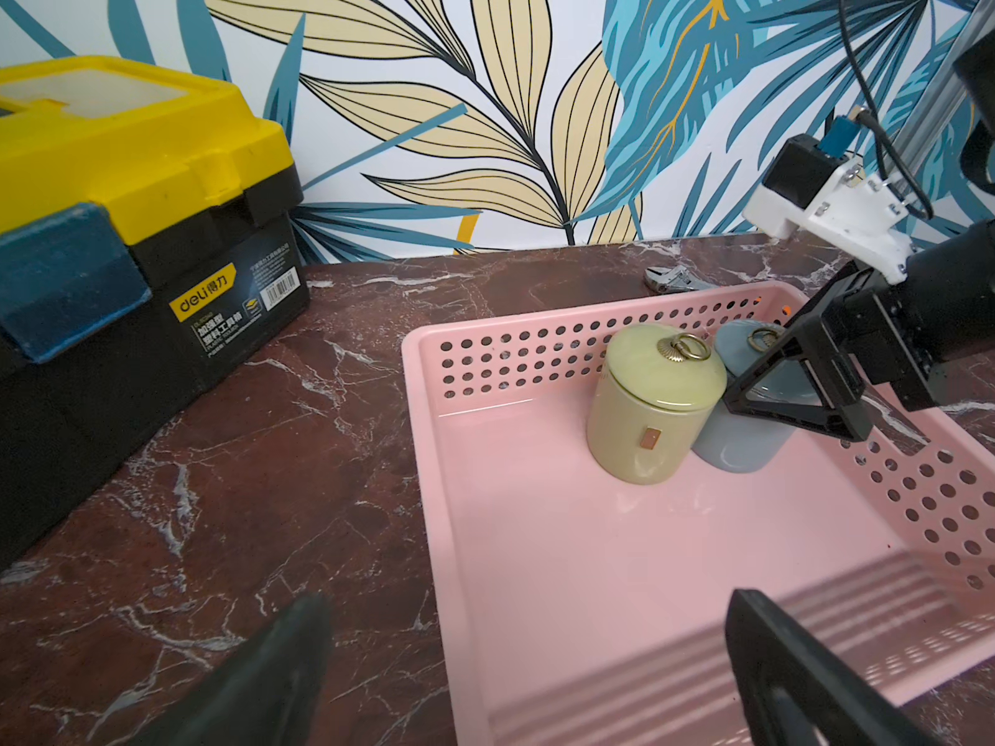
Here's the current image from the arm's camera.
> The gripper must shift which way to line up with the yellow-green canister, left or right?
right
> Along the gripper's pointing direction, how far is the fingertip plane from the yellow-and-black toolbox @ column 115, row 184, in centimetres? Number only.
19.2
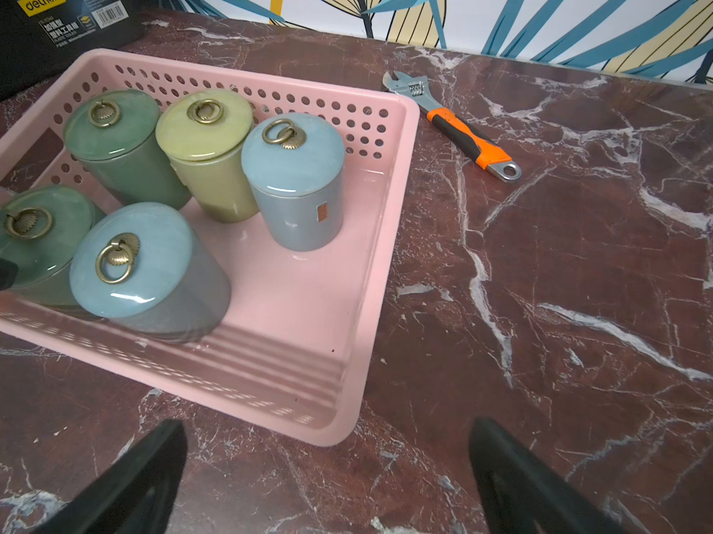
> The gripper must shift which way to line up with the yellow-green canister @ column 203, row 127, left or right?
left
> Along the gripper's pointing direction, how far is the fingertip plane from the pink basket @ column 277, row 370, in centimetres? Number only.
12.1
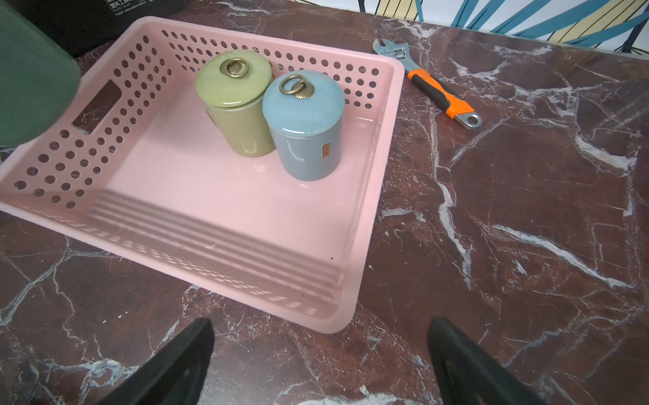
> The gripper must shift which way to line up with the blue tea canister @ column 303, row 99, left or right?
left
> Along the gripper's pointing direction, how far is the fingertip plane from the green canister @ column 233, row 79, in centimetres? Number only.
18.5
